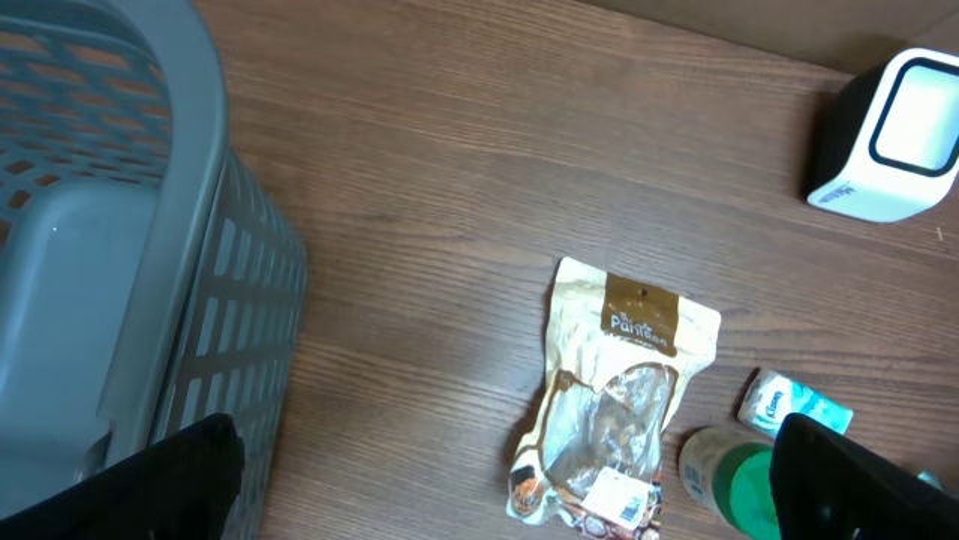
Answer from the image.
Operator: How far would my fingertips travel in a straight line to get to the grey slatted basket at column 104, row 270 (meters)?
Robot: 0.440 m
